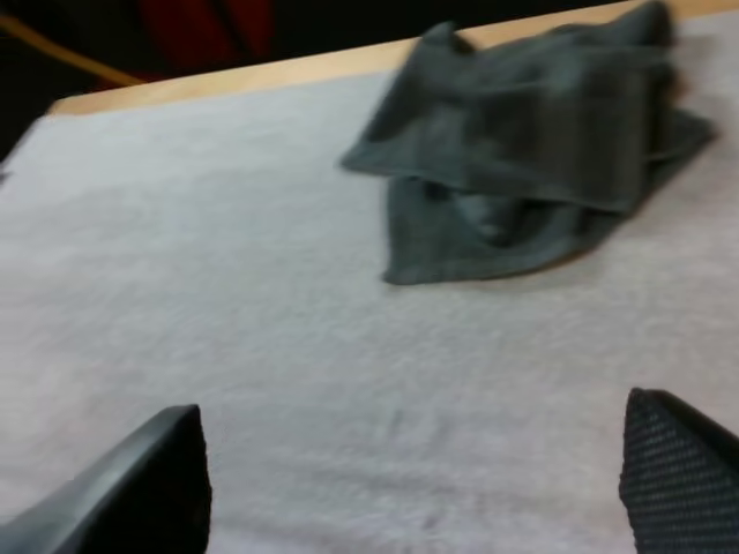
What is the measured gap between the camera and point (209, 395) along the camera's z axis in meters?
0.518

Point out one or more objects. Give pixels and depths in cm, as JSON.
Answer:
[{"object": "towel", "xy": [530, 150], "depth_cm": 51.0}]

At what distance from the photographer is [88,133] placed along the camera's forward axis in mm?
865

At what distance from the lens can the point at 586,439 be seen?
39.8 cm

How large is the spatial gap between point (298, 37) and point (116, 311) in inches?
34.60

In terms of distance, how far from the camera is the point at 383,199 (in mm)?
596

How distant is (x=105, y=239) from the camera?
699 millimetres

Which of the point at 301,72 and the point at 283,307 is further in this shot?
the point at 301,72

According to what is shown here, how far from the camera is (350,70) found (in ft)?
2.487

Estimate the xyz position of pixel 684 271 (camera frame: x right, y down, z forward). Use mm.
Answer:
(193, -10, 448)

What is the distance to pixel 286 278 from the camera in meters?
0.573

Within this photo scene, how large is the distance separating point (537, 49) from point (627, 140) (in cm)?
11.2

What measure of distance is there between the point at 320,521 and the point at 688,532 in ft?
1.164

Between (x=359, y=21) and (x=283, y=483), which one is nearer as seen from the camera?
(x=283, y=483)

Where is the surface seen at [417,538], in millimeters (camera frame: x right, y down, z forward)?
(22, 140, 394)

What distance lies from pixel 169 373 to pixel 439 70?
12.52 inches

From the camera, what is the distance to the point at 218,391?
0.518 meters

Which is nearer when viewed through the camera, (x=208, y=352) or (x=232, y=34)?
(x=208, y=352)
